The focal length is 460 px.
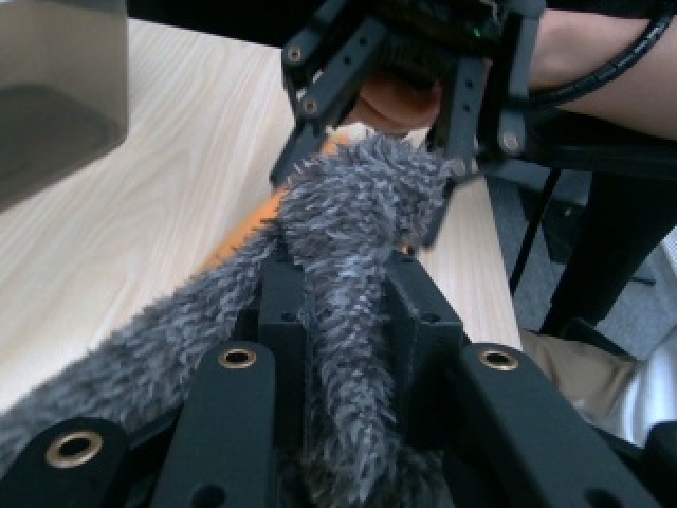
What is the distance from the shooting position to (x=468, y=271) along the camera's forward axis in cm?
31.1

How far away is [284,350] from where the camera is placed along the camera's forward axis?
7.7 cm

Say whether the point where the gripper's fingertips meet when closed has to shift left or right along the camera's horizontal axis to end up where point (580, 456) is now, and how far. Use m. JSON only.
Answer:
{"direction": "right", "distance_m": 0.028}

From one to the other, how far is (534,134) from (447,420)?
0.323 metres

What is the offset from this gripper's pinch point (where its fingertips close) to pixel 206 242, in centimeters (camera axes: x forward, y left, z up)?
(16.5, 8.2, 1.5)

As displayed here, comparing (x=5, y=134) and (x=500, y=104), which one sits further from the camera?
(x=5, y=134)

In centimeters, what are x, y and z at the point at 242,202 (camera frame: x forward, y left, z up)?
(31.0, 6.6, 3.5)

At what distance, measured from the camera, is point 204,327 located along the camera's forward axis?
3.51 inches

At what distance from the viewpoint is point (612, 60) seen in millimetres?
314

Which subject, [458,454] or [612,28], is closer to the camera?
[458,454]

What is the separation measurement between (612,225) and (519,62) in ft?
1.135

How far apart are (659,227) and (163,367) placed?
1.626 ft

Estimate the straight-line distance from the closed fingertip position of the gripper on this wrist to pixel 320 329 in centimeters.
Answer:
2.8

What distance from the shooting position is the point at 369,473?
0.072m

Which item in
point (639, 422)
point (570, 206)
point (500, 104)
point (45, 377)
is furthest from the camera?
point (570, 206)

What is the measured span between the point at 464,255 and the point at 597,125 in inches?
6.16

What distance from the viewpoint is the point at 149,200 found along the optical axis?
0.293 metres

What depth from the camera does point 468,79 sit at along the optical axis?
176mm

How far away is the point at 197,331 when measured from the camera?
0.088m

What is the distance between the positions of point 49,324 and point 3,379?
33mm

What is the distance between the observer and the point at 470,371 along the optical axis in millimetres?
71

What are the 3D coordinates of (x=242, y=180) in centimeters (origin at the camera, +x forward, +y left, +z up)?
(32.5, 6.9, 5.2)

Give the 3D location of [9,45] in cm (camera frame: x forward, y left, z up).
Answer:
(20.9, 16.0, 10.2)

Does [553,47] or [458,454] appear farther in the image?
[553,47]

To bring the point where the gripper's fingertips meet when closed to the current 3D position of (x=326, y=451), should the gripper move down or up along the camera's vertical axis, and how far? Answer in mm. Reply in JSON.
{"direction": "down", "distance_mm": 25}

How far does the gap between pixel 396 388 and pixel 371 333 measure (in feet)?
0.036

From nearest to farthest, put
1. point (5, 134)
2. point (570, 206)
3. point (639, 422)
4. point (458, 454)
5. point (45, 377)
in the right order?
point (458, 454), point (45, 377), point (5, 134), point (639, 422), point (570, 206)
